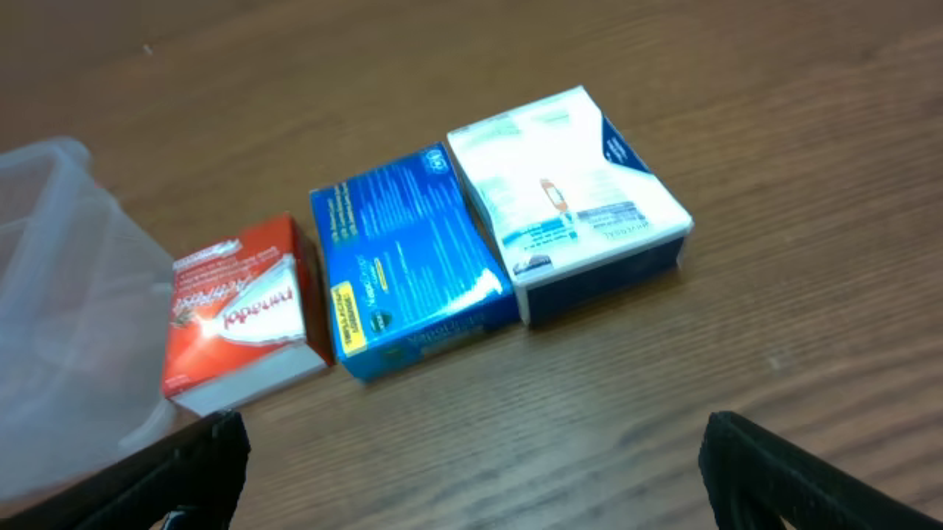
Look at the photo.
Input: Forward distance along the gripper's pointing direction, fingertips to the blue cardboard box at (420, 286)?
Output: The approach depth from the fingertips to the blue cardboard box at (420, 286) is about 12 cm.
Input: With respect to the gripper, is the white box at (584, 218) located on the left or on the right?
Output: To center on the white box at (584, 218), the arm must translate right.
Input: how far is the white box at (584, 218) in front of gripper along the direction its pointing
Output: The remaining forward travel before the fingers are even with the white box at (584, 218) is 12 cm.
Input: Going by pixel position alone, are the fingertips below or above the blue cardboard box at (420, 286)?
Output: In the photo, the fingertips are below the blue cardboard box at (420, 286).
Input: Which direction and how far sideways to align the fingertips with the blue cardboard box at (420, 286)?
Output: The lateral move that lines the hand up with the blue cardboard box at (420, 286) is 2 cm left.
